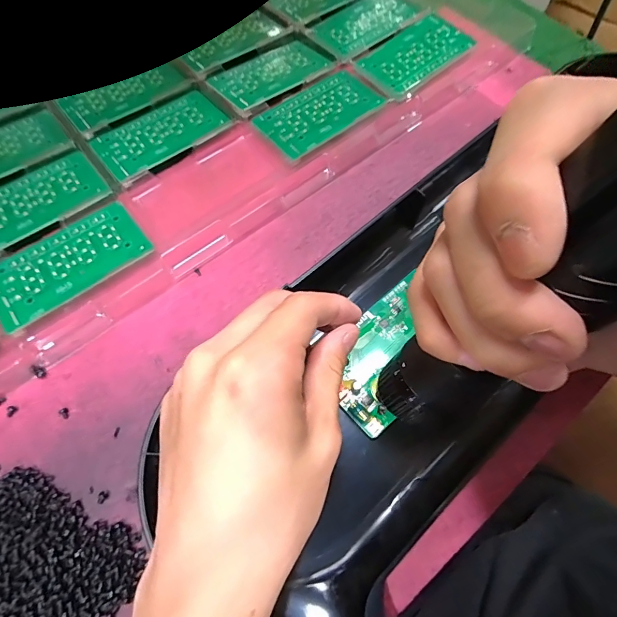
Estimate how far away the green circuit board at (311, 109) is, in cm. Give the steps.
Opposite edges: (271, 141), (367, 85)
Real size ≈ 9.5 cm
Size in the image = √((367 − 271)² + (141 − 85)²) = 111 px
Focal length ≈ 390 px
Depth = focal length × real size / size in the image = 390 × 9.5 / 111 = 33.4 cm
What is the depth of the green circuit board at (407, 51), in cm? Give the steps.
Opposite edges: (375, 84), (453, 25)
Real size ≈ 9.3 cm
Size in the image = √((453 − 375)² + (84 − 25)²) = 98 px
Depth = focal length × real size / size in the image = 390 × 9.3 / 98 = 37.0 cm
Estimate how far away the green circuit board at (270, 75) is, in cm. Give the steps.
Opposite edges: (224, 98), (318, 53)
Real size ≈ 9.7 cm
Size in the image = √((318 − 224)² + (98 − 53)²) = 104 px
Depth = focal length × real size / size in the image = 390 × 9.7 / 104 = 36.4 cm
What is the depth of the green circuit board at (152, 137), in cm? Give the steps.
Opposite edges: (103, 163), (214, 105)
Real size ≈ 10.5 cm
Size in the image = √((214 − 103)² + (163 − 105)²) = 125 px
Depth = focal length × real size / size in the image = 390 × 10.5 / 125 = 32.8 cm
